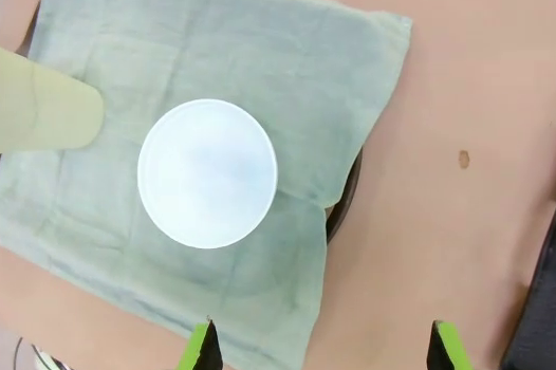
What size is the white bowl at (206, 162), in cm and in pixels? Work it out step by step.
True size ≈ 11.4 cm
Edge pixels: (207, 99), (207, 247)
Size in pixels = 247 - 99 = 148 px
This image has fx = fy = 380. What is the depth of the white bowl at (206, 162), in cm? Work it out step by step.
Depth = focal length × true size / size in pixels = 380 × 11.4 / 148 = 29.3 cm
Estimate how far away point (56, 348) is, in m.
0.382
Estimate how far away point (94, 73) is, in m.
0.328
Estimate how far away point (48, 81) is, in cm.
23.8
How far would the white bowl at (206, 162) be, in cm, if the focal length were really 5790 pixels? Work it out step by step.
Depth = focal length × true size / size in pixels = 5790 × 11.4 / 148 = 446.0 cm
